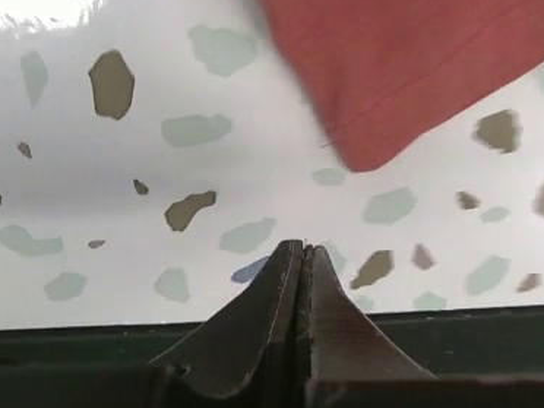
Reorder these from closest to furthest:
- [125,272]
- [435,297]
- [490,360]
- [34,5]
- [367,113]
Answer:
[34,5]
[367,113]
[125,272]
[435,297]
[490,360]

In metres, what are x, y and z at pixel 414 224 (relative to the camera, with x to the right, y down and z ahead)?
(0.053, 0.007, 0.207)

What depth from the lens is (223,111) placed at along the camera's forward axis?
175 millimetres

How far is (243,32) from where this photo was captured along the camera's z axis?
16.3cm

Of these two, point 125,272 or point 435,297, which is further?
point 435,297

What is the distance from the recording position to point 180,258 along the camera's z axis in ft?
0.659

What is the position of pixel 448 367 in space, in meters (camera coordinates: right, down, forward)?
(0.077, 0.071, 0.247)

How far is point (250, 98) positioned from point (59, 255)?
3.18 inches

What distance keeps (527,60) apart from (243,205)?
0.346 feet

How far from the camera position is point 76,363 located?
8.58 inches

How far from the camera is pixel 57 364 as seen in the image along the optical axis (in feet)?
0.705

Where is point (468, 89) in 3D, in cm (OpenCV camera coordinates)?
(6.5, -3.7, 18.0)

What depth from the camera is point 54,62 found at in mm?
161

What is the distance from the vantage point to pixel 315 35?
0.160m

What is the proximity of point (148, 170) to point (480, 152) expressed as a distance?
113 mm

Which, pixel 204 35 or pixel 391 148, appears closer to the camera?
pixel 204 35

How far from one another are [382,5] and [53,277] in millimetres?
137

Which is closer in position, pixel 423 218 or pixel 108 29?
pixel 108 29

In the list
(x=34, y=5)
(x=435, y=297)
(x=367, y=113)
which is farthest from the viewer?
(x=435, y=297)

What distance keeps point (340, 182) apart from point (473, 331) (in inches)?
3.86

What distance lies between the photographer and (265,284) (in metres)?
0.112

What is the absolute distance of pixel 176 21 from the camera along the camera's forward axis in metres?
0.159

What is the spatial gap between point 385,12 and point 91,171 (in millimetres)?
101
